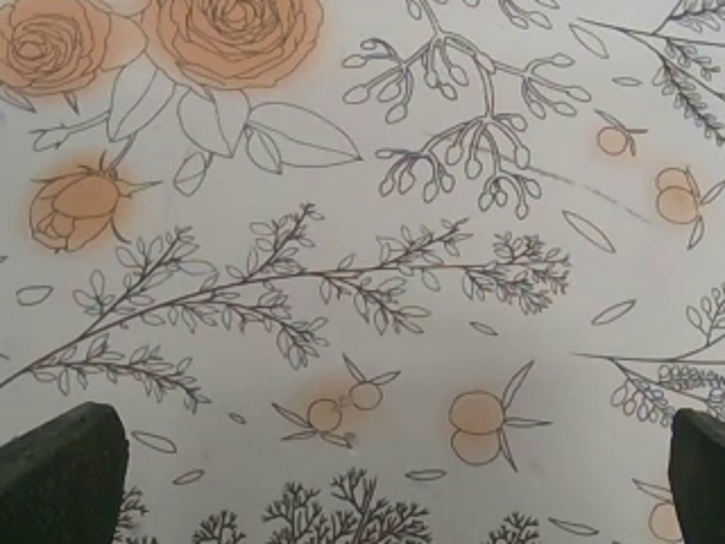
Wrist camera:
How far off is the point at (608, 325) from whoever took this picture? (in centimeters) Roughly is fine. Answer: Approx. 19 centimeters.
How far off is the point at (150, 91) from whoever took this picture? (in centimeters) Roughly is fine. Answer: Approx. 20 centimeters.
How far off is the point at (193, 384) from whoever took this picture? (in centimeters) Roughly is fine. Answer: Approx. 18 centimeters.
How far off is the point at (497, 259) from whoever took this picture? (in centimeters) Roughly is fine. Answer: Approx. 19 centimeters.
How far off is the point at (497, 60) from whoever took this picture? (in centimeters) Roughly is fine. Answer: Approx. 20 centimeters.
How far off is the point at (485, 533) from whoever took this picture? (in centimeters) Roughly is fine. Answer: Approx. 17 centimeters.
